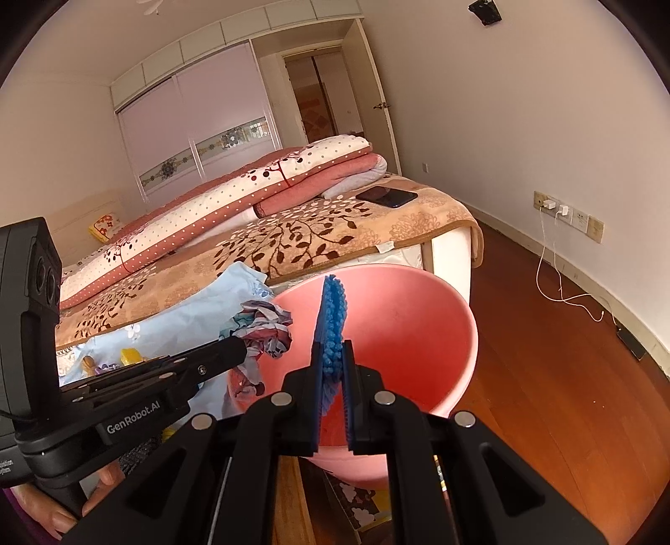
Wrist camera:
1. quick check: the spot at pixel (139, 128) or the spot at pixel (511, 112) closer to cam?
spot at pixel (511, 112)
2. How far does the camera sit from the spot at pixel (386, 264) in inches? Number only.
11.5
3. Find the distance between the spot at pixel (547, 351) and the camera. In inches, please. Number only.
23.7
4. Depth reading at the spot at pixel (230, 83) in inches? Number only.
73.9
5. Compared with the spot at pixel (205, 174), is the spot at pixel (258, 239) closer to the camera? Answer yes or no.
Yes
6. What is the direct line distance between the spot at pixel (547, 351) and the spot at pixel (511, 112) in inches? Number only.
42.5
